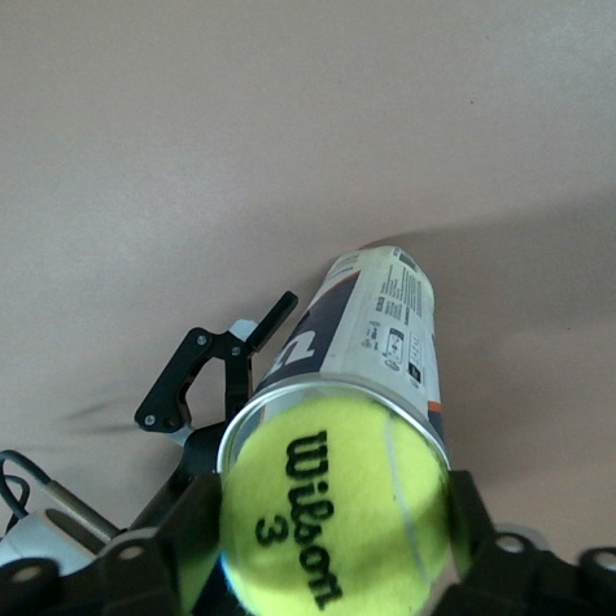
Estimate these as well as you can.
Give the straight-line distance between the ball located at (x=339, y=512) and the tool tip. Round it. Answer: 4 centimetres
